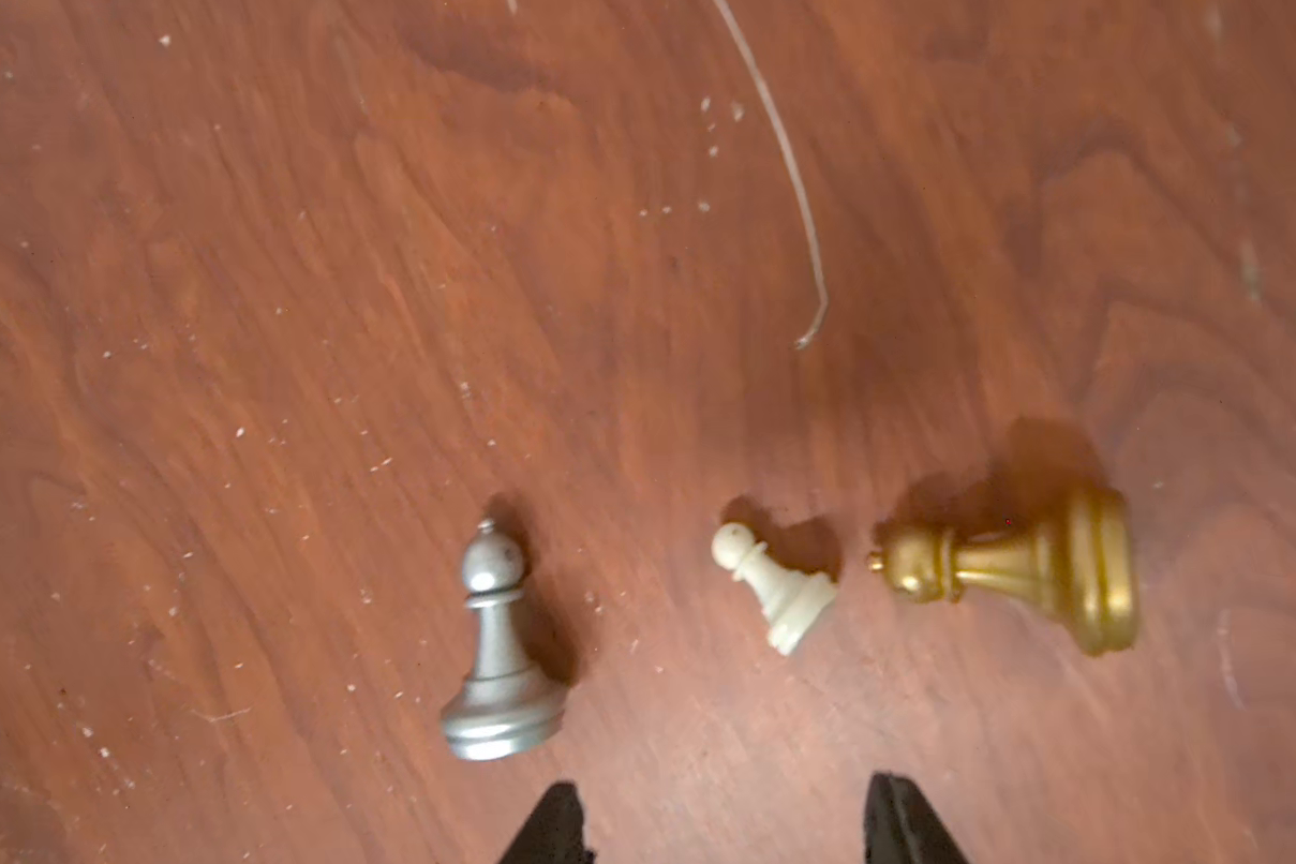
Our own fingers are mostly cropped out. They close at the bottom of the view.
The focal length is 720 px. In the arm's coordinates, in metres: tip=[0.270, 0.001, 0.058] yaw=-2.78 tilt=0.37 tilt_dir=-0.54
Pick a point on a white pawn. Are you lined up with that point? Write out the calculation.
White pawn: at (795, 595)
Going straight down, the gripper lands at: (799, 650)
Error right in the picture ≈ 0.002 m
Error up in the picture ≈ 0.015 m
Picture right, in the arm's axes = (cos(yaw), sin(yaw)) = (cos(-2.78), sin(-2.78)) = (-0.935, -0.354)
Picture up, in the arm's axes = (-sin(yaw), cos(yaw)) = (0.354, -0.935)
Move = error right × picture right + error up × picture up = 0.002 × (-0.935, -0.354) + 0.015 × (0.354, -0.935) = (0.003, -0.015) m
Goal = tip + move = (0.270, 0.001) + (0.003, -0.015) = (0.273, -0.014) m
Length of the move = √(0.003² + (-0.015)²) = 0.015 m
Lined up (within 0.02 m)? 0.015 < 0.02, so yes
